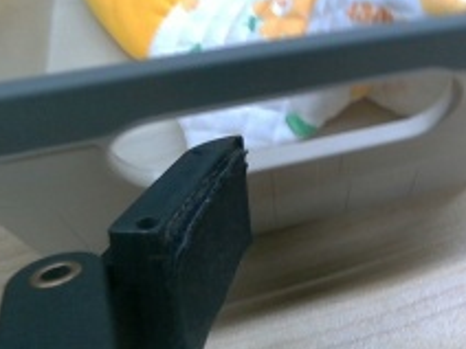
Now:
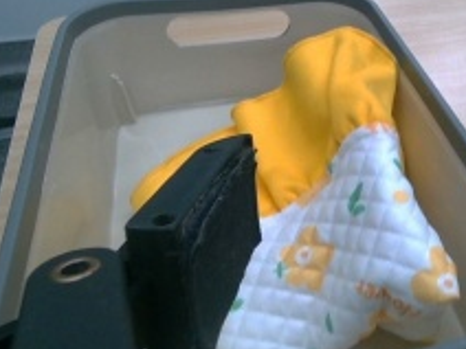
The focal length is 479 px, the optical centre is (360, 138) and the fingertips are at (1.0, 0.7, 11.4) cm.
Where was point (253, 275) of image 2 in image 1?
[221, 35]
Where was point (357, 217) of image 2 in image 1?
out of view
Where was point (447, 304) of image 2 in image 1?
out of view
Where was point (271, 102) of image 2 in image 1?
out of view
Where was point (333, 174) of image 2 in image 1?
out of view
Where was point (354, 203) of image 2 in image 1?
out of view
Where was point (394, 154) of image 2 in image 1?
out of view
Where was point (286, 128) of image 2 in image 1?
out of view
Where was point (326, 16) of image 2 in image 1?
out of view
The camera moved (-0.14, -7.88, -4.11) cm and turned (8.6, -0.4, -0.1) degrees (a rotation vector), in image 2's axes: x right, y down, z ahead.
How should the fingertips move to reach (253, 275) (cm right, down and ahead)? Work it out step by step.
Same point in image 1: (221, 35)
Lens distortion: small
Without the rotation = (221, 35) rotated by (-8.6, 0.4, 0.1) degrees = (228, 108)
Shift in y = 108 - 275 = -167 px
Pixels from centre = 108 - 138 = -30 px
Depth = (focal length * move down - pixels from centre * move ahead) / shift = (479 * (-7.88) - (-30) * (-4.11)) / (-167) = (-3774.52 - 123.3) / (-167) = -3897.82 / (-167) = 23.3 cm
Right of the camera = (x - centre x) * depth / focal length = (253 - 360) * 23.3 / 479 = -5.2 cm
Down from the camera = (y - centre y) * depth / focal length = (275 - 138) * 23.3 / 479 = 6.7 cm
Offset = (right, down, depth) - fingertips = (-5.2, 6.7, 23.3) - (1.0, 0.7, 11.4) = (-6.2, 6.0, 11.9) cm
Between the fingers? no
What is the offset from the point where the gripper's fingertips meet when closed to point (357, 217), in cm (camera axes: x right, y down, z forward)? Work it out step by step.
Same point in image 1: out of view, so can't triangulate
Depth by eye: about 21.2 cm
Right of the camera = (x - centre x) * depth / focal length = (357 - 360) * 21.2 / 479 = -0.1 cm
Down from the camera = (y - centre y) * depth / focal length = (217 - 138) * 21.2 / 479 = 3.5 cm
Offset = (right, down, depth) - fingertips = (-0.1, 3.5, 21.2) - (1.0, 0.7, 11.4) = (-1.1, 2.8, 9.8) cm
Between the fingers? no
